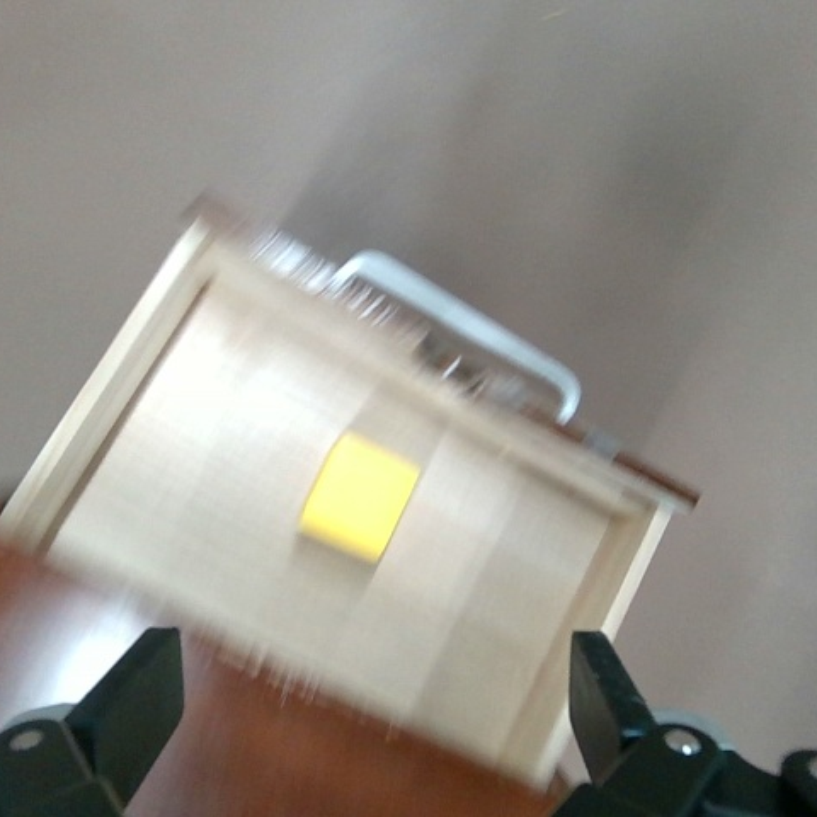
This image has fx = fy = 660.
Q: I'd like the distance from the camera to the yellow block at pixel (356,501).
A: 36.5cm
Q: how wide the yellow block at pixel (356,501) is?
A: 4.9cm
